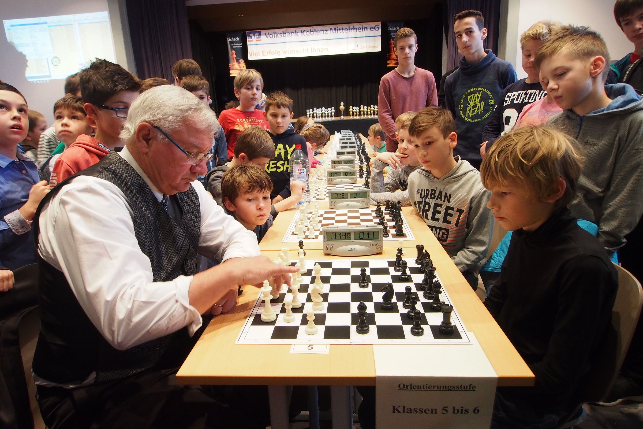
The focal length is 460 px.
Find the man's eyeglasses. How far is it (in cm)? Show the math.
Position in the image: (190, 156)
Edge pixels: (152, 125), (206, 162)
Size in the image = √((206 − 152)² + (162 − 125)²) = 65 px
True size ≈ 15.0 cm
Depth = focal length × true size / size in the image = 460 × 15.0 / 65 = 106.2 cm
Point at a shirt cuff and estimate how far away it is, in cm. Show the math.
Position in the image: (185, 303)
Edge pixels: (180, 276), (195, 331)
Size in the image = √((195 − 180)² + (331 − 276)²) = 57 px
True size ≈ 11.6 cm
Depth = focal length × true size / size in the image = 460 × 11.6 / 57 = 93.6 cm
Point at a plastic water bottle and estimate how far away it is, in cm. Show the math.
Position in the image: (300, 172)
Edge pixels: (295, 144), (306, 204)
Size in the image = √((306 − 295)² + (204 − 144)²) = 61 px
True size ≈ 29.1 cm
Depth = focal length × true size / size in the image = 460 × 29.1 / 61 = 219.4 cm
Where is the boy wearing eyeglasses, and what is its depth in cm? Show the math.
Position in the image: (101, 117)
Edge pixels: (52, 186), (120, 67)
Size in the image = √((120 − 52)² + (186 − 67)²) = 137 px
True size ≈ 40.5 cm
Depth = focal length × true size / size in the image = 460 × 40.5 / 137 = 136.0 cm
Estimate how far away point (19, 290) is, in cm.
106.5
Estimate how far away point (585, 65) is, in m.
1.32
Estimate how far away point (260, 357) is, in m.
0.87
